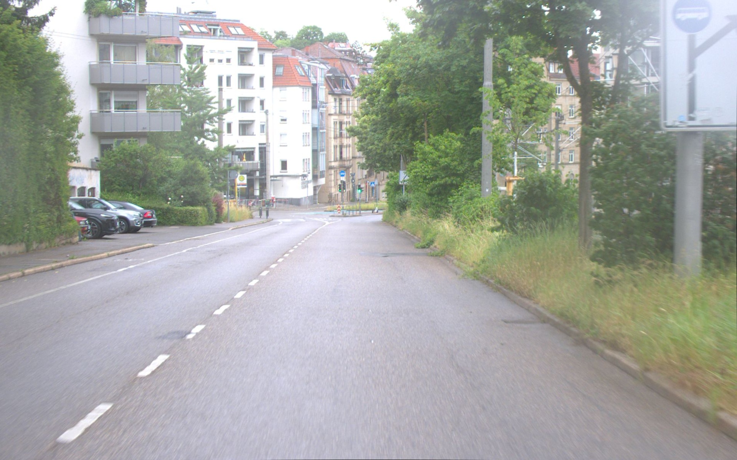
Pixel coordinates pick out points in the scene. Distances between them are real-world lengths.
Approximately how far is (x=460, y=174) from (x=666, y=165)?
30739 millimetres

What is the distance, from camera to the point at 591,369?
12.0 meters

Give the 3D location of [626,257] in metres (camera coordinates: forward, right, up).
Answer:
(15.01, 2.97, -0.36)

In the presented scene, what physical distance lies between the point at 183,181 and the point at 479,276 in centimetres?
5041

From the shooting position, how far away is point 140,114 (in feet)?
253

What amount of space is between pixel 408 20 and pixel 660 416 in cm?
4133

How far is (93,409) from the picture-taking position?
9.33 m

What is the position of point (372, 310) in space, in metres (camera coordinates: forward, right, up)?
(17.78, 0.08, -1.15)

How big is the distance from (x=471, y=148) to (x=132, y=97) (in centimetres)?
4310

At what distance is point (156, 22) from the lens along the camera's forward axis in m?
77.5

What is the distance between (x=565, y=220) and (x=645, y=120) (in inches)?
370

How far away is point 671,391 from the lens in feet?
34.2

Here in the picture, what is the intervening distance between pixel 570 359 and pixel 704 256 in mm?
2056

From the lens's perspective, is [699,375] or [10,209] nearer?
[699,375]

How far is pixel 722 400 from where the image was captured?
8.34 m

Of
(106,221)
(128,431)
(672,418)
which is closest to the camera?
(128,431)

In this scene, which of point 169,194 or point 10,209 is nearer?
point 10,209

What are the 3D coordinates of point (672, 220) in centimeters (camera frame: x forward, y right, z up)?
(1509, 352, 5)

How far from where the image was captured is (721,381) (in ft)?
30.8

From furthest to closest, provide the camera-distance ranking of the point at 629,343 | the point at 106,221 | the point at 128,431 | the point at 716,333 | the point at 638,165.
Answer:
the point at 106,221, the point at 638,165, the point at 629,343, the point at 716,333, the point at 128,431

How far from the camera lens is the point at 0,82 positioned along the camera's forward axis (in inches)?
1224

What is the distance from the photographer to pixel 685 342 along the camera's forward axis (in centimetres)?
1034

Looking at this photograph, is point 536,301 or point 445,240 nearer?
point 536,301
